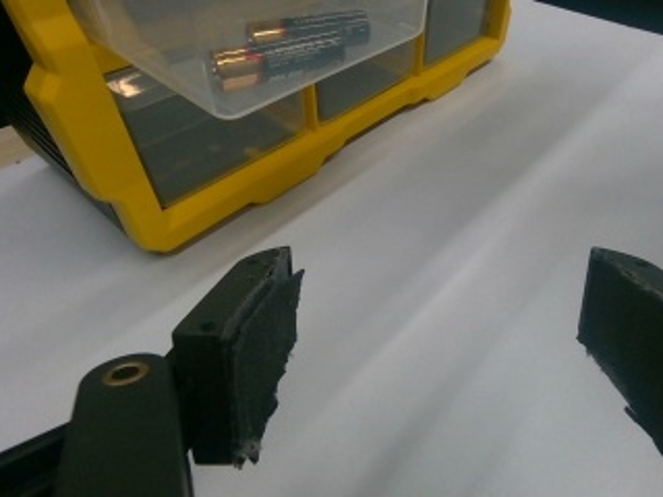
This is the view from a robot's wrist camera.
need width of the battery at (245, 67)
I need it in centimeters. 1.1 cm
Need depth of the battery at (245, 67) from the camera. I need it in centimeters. 14.9 cm
